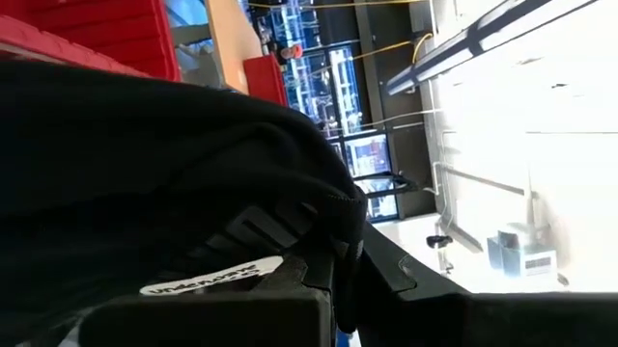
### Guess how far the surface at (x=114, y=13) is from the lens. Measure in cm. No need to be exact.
The depth is 48 cm.

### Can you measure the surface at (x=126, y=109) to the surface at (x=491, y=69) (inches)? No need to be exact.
I'd say 149 in.

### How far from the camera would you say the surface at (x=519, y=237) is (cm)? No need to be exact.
Roughly 297 cm.

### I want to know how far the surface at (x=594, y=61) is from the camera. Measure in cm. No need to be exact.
The camera is 220 cm from the surface at (x=594, y=61).

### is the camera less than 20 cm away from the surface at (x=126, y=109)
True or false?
True.

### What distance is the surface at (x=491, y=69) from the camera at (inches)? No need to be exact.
Around 125 in.

